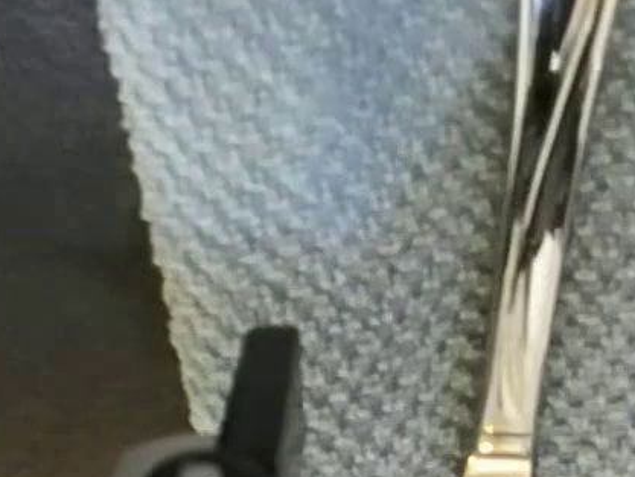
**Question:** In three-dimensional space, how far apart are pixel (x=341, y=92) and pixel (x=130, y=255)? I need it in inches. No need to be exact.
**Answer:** approximately 2 inches

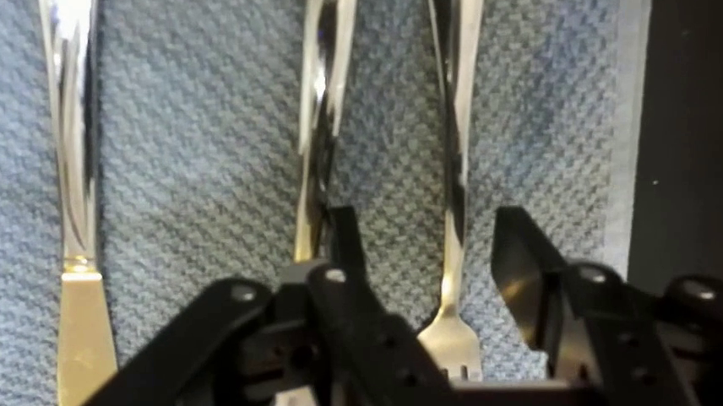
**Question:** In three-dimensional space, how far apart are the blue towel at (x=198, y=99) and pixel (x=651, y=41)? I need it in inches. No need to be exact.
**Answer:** approximately 5 inches

